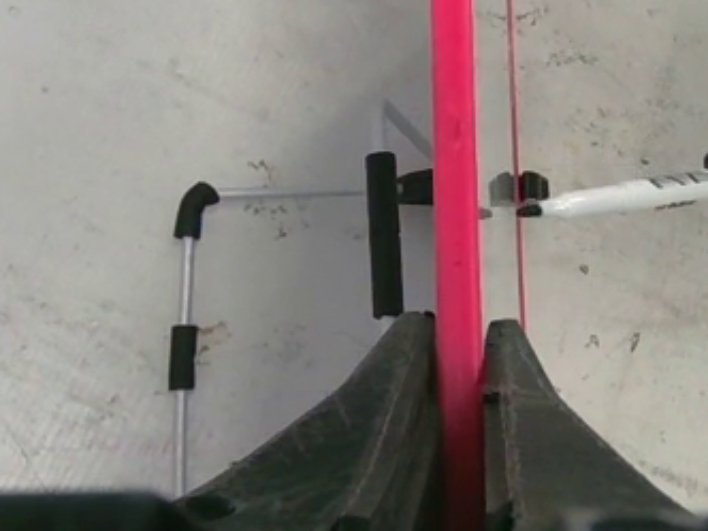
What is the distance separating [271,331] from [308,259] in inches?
1.45

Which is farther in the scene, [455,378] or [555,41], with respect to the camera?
[555,41]

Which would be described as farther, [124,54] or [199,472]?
[124,54]

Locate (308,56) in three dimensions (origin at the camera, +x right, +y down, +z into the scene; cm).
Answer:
(-2.0, -10.0, 44.8)

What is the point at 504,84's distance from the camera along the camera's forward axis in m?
0.473

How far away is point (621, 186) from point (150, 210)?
0.224 m

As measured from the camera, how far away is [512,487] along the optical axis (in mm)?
80

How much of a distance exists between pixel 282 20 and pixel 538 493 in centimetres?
39.9

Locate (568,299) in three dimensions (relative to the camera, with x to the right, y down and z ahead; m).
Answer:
(0.107, 0.017, 0.450)

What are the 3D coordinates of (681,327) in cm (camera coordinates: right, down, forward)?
(17.1, 3.2, 46.3)

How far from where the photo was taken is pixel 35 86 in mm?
411

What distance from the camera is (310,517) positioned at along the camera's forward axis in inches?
2.91

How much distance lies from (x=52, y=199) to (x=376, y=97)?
6.04 inches

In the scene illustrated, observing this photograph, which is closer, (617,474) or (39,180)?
(617,474)

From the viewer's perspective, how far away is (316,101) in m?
0.443

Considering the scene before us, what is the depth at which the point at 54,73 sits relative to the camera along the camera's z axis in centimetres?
41.4

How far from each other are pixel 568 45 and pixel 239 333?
9.39 inches

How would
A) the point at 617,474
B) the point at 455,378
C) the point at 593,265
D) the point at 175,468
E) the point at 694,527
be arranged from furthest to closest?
the point at 593,265 > the point at 175,468 > the point at 455,378 > the point at 617,474 > the point at 694,527

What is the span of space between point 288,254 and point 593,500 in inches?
13.68

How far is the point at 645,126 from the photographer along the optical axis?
1.609ft

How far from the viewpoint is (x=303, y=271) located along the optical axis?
0.419 metres

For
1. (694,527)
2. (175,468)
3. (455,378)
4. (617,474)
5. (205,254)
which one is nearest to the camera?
(694,527)

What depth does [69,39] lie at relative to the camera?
16.54 inches
